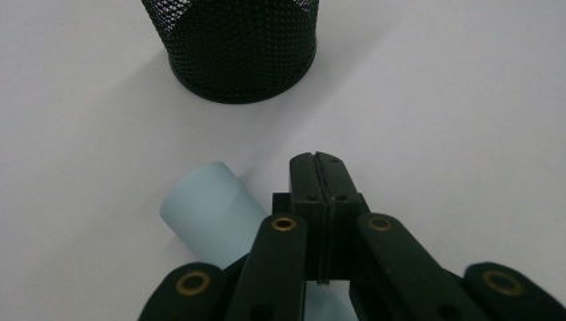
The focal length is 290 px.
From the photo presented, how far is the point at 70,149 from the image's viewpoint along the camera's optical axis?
13.9 cm

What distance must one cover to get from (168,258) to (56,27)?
0.161 meters

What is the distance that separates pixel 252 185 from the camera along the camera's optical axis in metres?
0.130

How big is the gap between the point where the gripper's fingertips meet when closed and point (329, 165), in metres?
0.026

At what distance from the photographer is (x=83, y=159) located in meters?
0.136

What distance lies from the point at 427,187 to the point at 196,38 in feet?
0.384

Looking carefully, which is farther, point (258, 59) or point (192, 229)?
point (258, 59)

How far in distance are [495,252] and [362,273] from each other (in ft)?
0.271

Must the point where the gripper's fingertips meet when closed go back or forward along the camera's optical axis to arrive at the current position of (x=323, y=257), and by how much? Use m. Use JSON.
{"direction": "back", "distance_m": 0.037}

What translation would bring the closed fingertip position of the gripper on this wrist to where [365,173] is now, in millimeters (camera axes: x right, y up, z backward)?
(28, 2, -18)

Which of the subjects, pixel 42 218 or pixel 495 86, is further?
pixel 495 86

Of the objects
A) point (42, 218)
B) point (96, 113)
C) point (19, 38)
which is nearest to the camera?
point (42, 218)

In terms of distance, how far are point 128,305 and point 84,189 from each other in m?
0.056

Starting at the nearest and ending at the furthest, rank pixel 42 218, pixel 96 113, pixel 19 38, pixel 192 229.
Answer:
pixel 192 229 → pixel 42 218 → pixel 96 113 → pixel 19 38

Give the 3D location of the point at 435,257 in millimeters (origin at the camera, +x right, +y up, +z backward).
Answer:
(62, -39, -116)

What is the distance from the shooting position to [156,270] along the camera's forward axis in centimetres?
11.6

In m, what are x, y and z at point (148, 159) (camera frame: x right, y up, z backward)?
(-0.063, 0.000, -0.136)

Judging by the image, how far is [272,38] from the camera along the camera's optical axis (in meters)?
0.121

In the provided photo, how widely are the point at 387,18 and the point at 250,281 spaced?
0.177 m

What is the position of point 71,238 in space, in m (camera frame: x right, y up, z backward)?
(-0.089, -0.033, -0.121)

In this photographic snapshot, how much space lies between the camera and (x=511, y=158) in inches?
5.29

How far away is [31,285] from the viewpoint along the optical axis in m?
0.114

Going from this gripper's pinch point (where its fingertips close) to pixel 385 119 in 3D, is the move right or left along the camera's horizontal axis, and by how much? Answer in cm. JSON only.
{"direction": "right", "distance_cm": 4.1}

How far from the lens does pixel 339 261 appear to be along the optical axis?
0.076m

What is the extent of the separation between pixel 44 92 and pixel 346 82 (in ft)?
0.528

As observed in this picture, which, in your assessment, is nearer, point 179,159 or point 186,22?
point 186,22

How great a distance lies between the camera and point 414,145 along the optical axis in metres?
0.138
